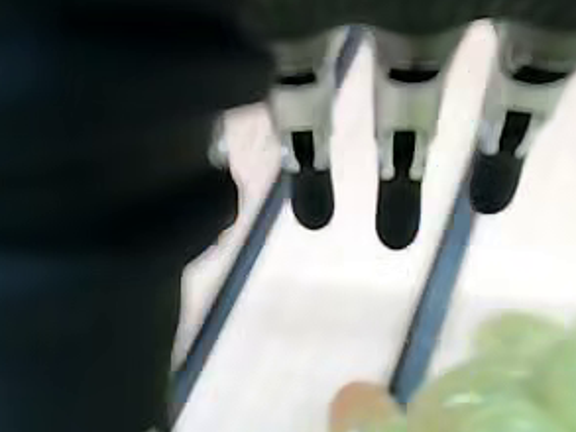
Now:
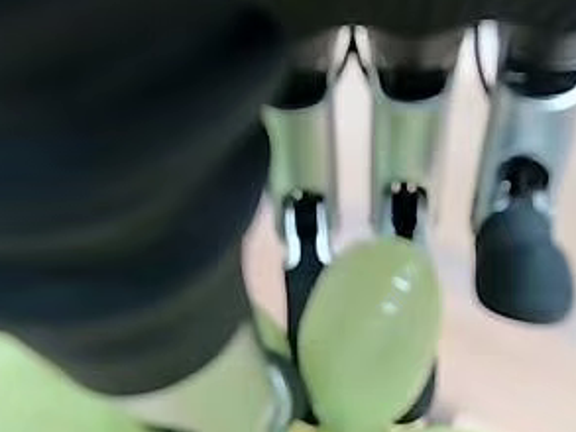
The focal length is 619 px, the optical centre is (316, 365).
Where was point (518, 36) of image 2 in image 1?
on the gripper
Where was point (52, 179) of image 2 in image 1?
on the gripper
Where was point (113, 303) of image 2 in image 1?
on the gripper
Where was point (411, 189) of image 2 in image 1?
moved
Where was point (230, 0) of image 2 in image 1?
on the gripper
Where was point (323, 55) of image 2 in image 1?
on the gripper
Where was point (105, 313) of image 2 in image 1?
on the gripper
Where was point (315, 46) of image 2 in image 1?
on the gripper
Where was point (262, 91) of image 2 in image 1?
on the gripper
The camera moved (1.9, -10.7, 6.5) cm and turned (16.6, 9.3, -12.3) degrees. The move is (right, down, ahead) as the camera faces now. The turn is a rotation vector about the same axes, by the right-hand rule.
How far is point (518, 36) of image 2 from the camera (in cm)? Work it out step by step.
Match in image 1: it moves with the camera, so can't triangulate
Estimated depth ≈ 9.7 cm
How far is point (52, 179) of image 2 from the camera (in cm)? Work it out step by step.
Match in image 1: it moves with the camera, so can't triangulate
Estimated depth ≈ 5.0 cm
